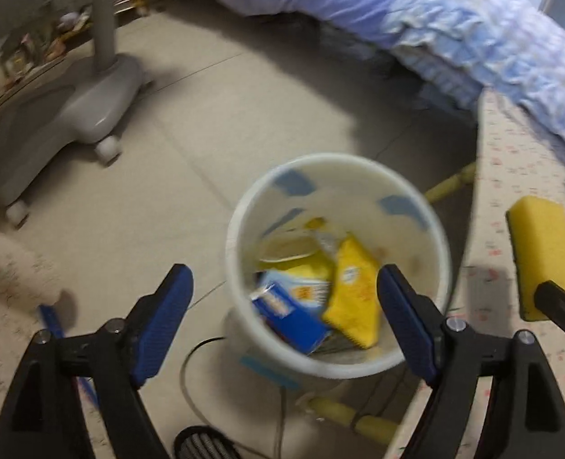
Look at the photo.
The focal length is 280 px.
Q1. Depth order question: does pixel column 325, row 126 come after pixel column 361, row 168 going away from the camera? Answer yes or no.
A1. yes

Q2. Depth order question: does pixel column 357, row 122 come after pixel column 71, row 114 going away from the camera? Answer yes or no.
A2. yes

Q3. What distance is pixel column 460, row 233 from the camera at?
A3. 569 mm

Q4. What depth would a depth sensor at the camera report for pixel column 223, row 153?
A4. 613 mm

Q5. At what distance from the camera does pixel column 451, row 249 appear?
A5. 551 mm

